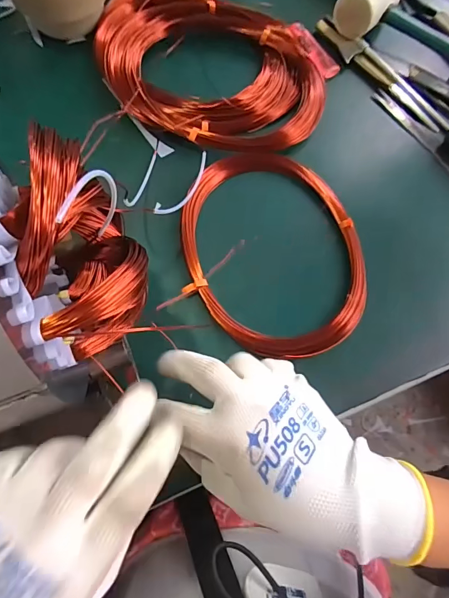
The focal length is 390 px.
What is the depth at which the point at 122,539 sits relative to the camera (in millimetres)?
182

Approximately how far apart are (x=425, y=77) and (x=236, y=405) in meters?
0.431

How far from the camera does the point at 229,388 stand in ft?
0.744

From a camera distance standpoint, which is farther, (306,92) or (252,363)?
(306,92)

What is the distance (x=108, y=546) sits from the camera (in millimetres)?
179

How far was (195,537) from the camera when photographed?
1.144 feet

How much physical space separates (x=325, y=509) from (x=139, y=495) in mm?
98

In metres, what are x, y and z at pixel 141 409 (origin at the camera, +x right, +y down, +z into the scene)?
(-0.043, 0.058, 0.201)

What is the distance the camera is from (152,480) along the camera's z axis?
0.622 ft

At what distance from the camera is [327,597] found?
332 mm

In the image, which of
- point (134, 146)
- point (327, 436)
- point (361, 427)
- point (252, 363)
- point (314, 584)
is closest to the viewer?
point (327, 436)

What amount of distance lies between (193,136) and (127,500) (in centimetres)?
33.2

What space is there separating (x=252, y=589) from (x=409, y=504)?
0.581 ft

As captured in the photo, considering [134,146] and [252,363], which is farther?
[134,146]

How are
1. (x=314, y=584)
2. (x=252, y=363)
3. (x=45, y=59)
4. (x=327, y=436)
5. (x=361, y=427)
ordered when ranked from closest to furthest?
(x=327, y=436) → (x=252, y=363) → (x=314, y=584) → (x=45, y=59) → (x=361, y=427)

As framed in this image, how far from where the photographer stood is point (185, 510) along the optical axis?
37.3 centimetres

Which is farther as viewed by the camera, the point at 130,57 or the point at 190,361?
the point at 130,57

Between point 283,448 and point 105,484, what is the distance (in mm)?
94

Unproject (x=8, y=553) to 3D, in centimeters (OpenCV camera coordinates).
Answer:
(-9.7, 11.4, 17.1)

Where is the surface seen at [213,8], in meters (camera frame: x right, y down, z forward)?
(-0.012, -0.323, 0.431)

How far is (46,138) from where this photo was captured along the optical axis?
7.50 inches

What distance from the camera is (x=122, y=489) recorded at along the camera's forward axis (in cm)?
18.5

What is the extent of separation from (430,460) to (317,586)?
2.805 ft
